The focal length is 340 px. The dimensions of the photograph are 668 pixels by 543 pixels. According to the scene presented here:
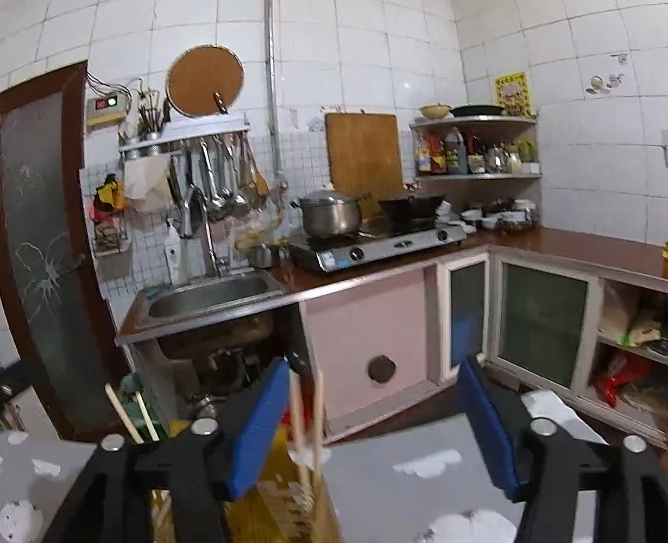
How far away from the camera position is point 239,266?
1478 mm

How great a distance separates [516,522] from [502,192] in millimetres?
2013

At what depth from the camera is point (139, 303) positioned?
114.9 centimetres

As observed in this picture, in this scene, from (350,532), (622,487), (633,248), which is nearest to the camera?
(622,487)

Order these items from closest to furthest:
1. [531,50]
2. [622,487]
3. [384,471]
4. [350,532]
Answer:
[622,487] → [350,532] → [384,471] → [531,50]

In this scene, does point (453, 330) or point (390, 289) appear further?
point (453, 330)

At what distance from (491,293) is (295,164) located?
1.116 meters

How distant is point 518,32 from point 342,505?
2.277 metres

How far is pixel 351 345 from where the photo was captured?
125.7cm

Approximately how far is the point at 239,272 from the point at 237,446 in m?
1.389

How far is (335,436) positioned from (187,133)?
4.548 ft

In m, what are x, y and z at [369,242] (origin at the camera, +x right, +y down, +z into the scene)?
(0.131, -0.109, 1.252)

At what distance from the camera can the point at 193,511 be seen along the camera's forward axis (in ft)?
0.161

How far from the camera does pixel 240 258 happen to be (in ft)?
4.861

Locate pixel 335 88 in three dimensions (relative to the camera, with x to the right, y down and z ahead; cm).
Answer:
(-1.2, -95.1, 155.9)

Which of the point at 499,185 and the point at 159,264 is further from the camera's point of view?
the point at 499,185

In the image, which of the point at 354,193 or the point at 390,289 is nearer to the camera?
the point at 390,289

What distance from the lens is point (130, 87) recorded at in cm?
113.1

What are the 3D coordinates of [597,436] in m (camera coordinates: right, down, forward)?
(0.336, 0.220, 0.294)

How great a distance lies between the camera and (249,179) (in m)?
1.418

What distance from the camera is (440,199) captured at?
4.649ft

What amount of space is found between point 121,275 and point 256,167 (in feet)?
2.586

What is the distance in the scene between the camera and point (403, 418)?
4.463 feet
